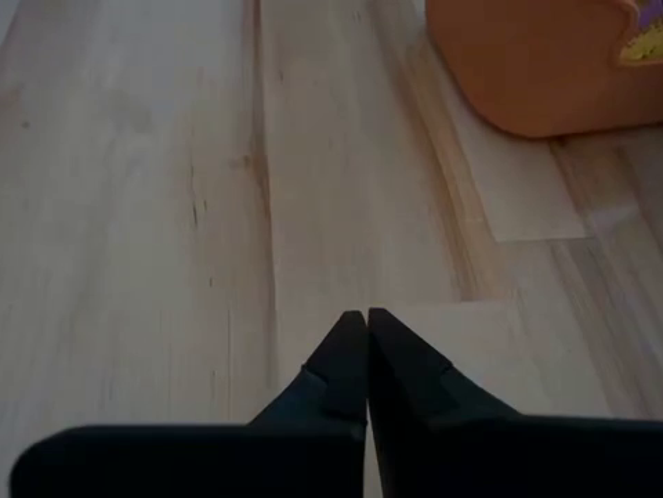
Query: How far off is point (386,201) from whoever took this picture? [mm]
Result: 198
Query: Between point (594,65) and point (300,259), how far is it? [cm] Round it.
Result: 14
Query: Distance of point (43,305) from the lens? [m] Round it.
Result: 0.16
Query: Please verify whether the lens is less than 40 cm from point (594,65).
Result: yep
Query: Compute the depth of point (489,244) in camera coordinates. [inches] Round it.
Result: 7
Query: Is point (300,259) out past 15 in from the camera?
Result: nope
